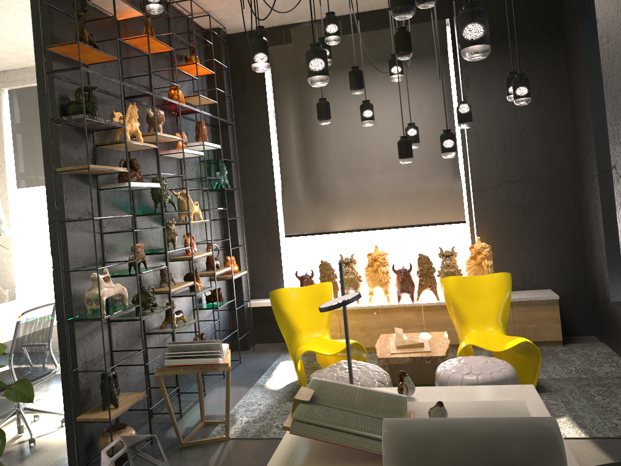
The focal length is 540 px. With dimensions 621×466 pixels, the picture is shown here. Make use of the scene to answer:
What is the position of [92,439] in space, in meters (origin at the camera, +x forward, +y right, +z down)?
(3.91, -1.53, 1.44)

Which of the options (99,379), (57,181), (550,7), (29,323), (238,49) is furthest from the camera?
(238,49)

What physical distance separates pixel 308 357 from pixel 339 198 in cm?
189

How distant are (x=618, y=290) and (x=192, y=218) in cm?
428

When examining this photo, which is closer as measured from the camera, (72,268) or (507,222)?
(72,268)

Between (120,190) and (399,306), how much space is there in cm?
312

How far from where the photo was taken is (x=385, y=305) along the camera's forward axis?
233 inches

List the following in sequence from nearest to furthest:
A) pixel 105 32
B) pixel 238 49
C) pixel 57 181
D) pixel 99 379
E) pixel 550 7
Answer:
1. pixel 57 181
2. pixel 99 379
3. pixel 105 32
4. pixel 550 7
5. pixel 238 49

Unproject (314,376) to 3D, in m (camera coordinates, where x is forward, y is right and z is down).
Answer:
(2.25, 0.02, 0.58)

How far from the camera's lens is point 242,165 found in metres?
6.82

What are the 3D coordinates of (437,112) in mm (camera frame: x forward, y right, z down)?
(6286, 1491, -1414)

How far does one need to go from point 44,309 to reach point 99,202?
92 cm

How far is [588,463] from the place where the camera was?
333cm

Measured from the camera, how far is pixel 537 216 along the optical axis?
5937 mm

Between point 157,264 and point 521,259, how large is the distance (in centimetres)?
386

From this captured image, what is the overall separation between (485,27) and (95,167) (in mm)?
2676

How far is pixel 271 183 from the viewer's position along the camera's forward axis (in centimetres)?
675

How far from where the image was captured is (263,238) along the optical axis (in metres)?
6.83

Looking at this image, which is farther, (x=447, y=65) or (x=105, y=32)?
(x=447, y=65)

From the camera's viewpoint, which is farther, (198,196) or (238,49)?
(238,49)

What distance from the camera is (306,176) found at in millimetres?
6659

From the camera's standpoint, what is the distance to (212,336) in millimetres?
6078

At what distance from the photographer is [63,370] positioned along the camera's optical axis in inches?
148
